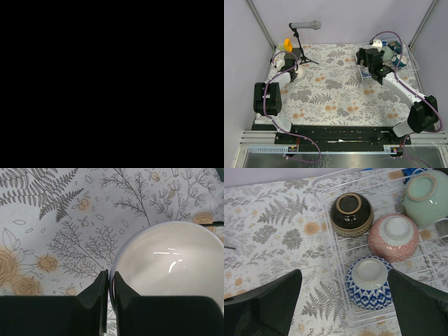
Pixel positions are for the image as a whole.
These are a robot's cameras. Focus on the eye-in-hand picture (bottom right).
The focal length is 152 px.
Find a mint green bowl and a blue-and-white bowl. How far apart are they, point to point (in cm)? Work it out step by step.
Mint green bowl: at (430, 196), depth ~ 28.8 cm
Blue-and-white bowl: at (368, 282), depth ~ 27.3 cm
Difference in the image plane ~ 20.3 cm
Depth difference = 28.8 - 27.3 = 1.5 cm
Distance = sqrt(difference in the image plane**2 + depth difference**2) = sqrt(20.3**2 + 1.5**2) = 20.4 cm
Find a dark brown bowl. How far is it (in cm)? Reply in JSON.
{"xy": [350, 213], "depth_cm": 32.3}
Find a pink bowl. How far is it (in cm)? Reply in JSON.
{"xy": [393, 236], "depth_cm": 30.3}
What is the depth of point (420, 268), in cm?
35.9
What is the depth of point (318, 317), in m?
0.352
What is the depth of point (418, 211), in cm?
31.3
